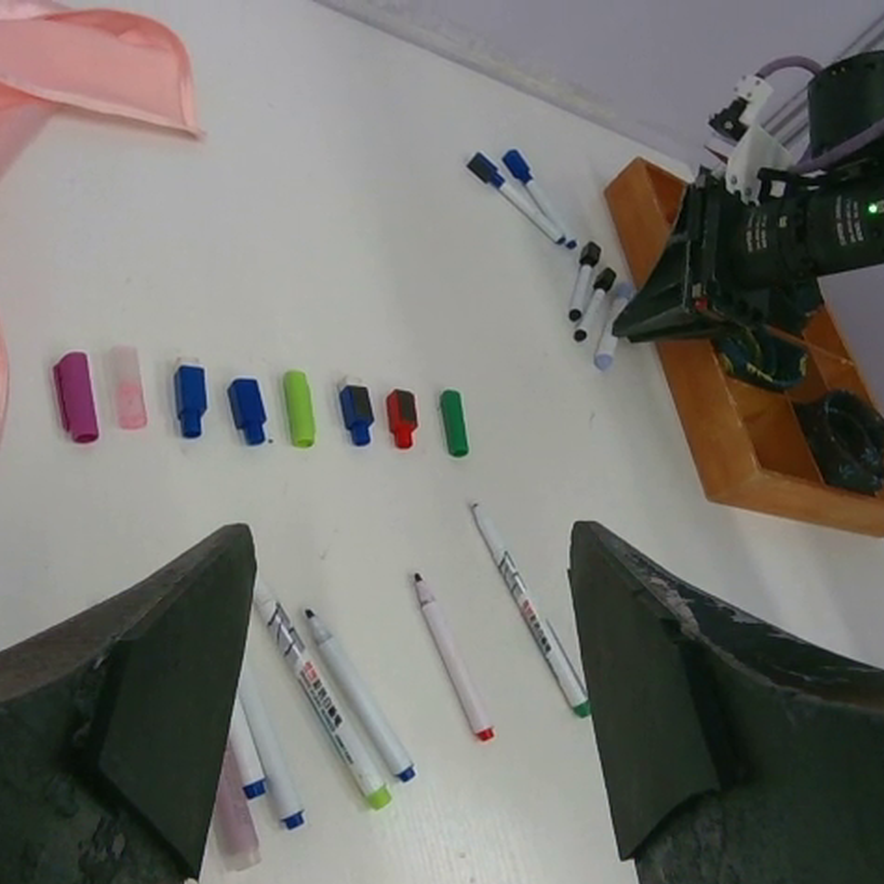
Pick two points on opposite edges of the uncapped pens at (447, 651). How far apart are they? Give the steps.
Physical size ≈ 8.7 cm
Opposite edges: (413, 574), (486, 739)
Apparent size = √((486 - 413)² + (739 - 574)²) = 180 px
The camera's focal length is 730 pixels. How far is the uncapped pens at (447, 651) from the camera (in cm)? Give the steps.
Distance = focal length · physical size / apparent size = 730 · 8.7 / 180 = 35.3 cm
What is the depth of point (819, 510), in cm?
60.7
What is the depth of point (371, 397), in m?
0.422
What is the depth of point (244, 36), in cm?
52.5
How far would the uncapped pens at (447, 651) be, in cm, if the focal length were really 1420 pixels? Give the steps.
Distance = focal length · physical size / apparent size = 1420 · 8.7 / 180 = 68.6 cm
